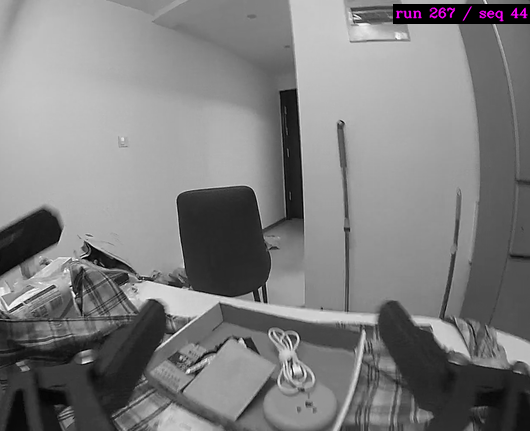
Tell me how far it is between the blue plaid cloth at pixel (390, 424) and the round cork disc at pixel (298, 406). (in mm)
Around 108 millimetres.
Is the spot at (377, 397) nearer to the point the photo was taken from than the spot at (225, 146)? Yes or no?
Yes.
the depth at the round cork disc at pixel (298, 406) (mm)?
Around 228 millimetres.
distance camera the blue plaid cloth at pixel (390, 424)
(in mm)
Around 191 millimetres.
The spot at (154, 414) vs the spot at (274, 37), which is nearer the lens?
The spot at (154, 414).
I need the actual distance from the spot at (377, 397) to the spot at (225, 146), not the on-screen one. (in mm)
Around 2907 millimetres.
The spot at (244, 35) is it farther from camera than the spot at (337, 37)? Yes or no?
Yes.
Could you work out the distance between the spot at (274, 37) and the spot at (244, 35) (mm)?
Around 355 millimetres.
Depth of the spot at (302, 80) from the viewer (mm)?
Around 1300 millimetres.
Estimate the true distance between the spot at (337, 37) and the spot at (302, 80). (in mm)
Around 333 millimetres.
